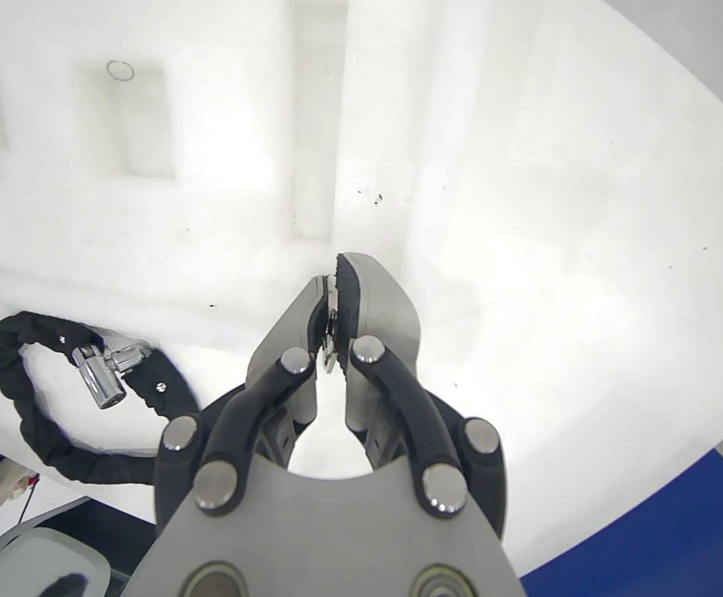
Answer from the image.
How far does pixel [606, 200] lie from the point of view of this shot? 171 millimetres
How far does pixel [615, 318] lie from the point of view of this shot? 208 millimetres
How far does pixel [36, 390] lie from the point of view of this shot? 267 millimetres
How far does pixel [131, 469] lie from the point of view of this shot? 283 millimetres
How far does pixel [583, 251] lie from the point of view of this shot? 187 millimetres
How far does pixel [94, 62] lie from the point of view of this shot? 127 millimetres
